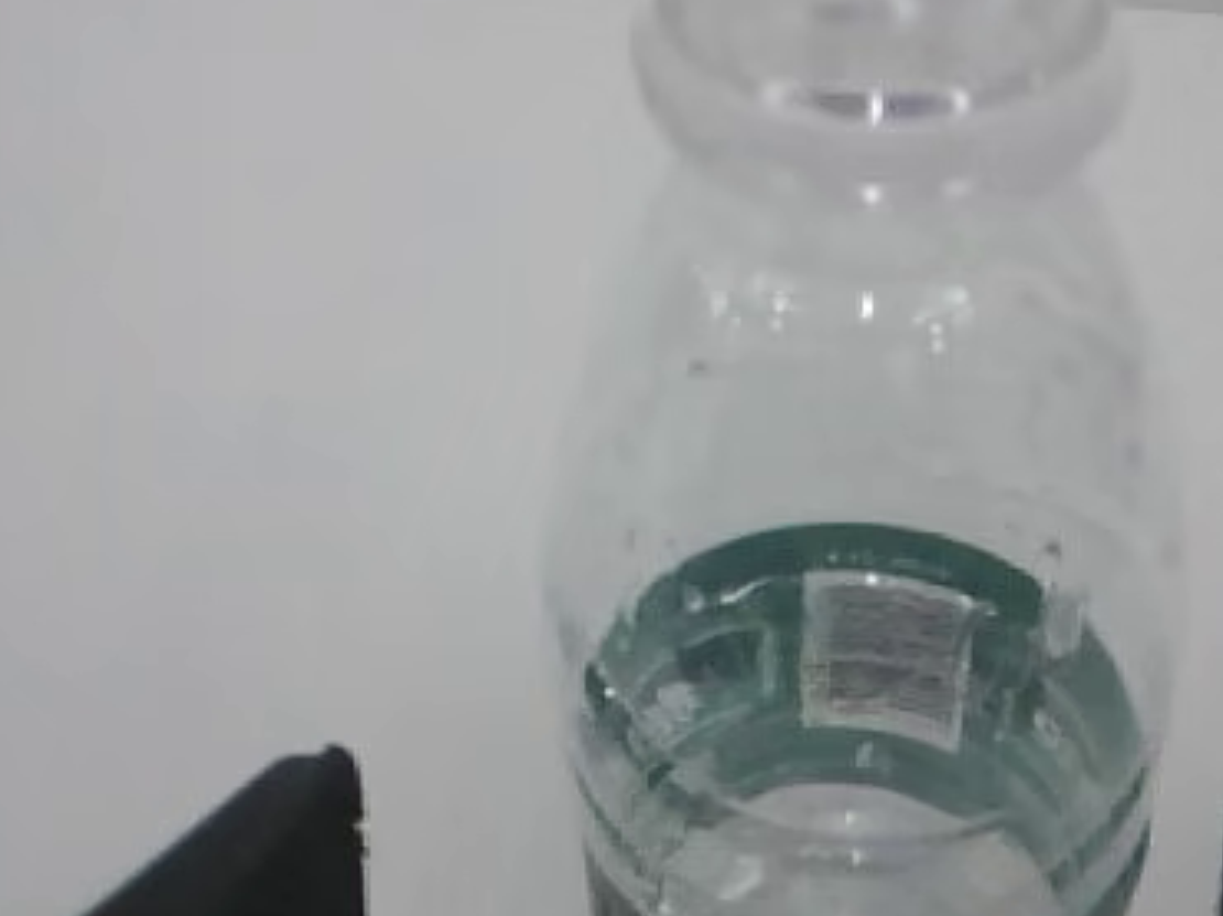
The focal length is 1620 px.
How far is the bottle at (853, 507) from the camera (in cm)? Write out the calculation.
Actual size ≈ 11.3 cm
Edge pixels: (550, 507), (1171, 507)
Apparent size = 1171 - 550 = 621 px
Distance = focal length · actual size / apparent size = 1620 · 11.3 / 621 = 29.5 cm
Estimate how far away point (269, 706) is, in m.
0.265
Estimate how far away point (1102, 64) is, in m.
0.400
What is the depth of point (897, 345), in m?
0.327
